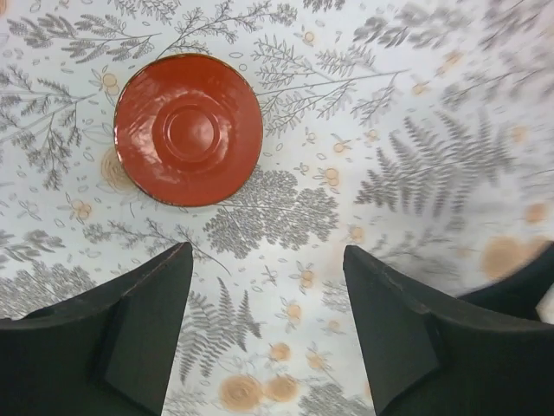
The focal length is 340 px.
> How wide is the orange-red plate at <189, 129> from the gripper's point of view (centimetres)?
11.5 centimetres or so.
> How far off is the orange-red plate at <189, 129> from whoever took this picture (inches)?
10.8 inches from the camera.
